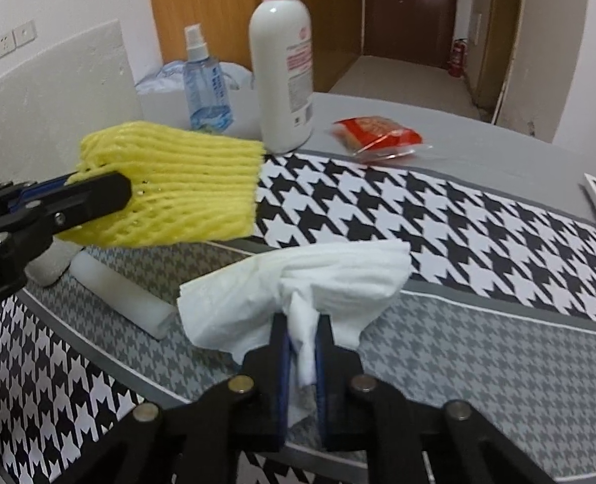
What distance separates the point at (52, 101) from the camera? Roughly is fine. 15 cm.
